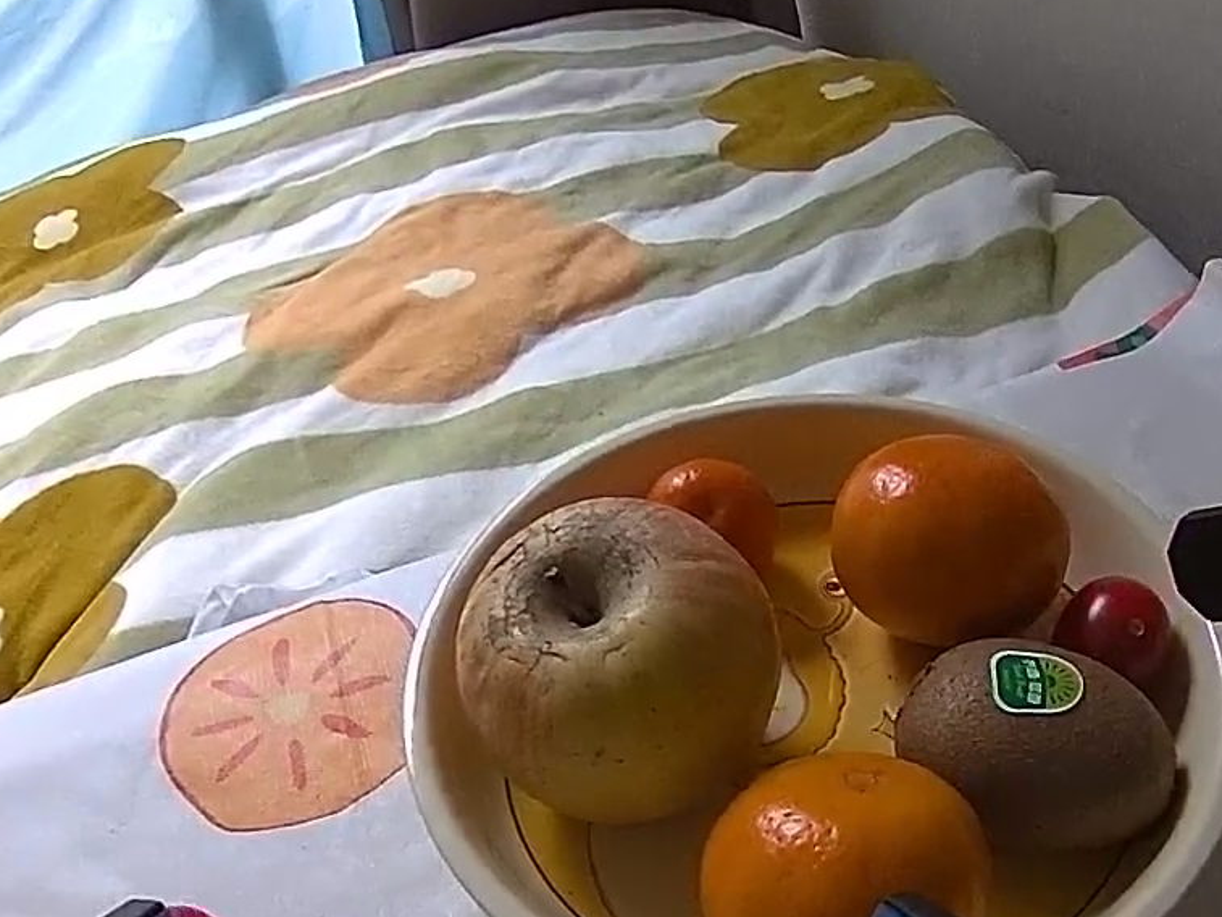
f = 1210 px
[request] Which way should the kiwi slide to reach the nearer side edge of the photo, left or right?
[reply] right
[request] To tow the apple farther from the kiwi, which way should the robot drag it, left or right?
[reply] left
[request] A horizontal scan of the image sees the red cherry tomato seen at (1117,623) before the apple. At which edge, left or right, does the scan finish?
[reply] left
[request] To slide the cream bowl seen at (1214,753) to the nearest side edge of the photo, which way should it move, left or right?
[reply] right
